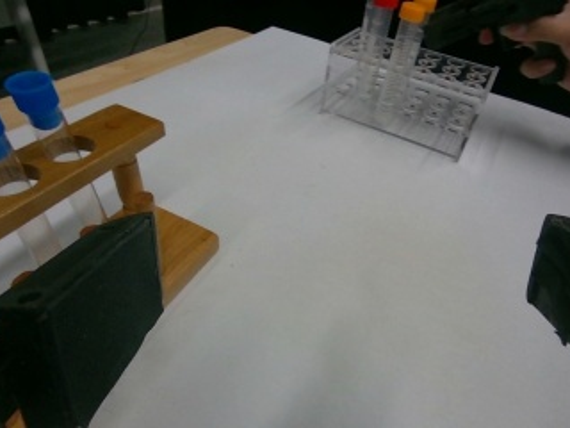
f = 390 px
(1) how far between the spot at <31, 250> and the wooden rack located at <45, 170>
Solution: ~42 millimetres
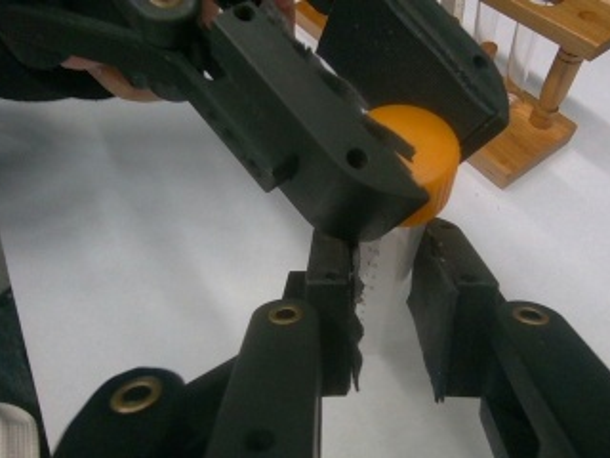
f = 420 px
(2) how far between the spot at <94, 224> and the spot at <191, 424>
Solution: ~235 millimetres
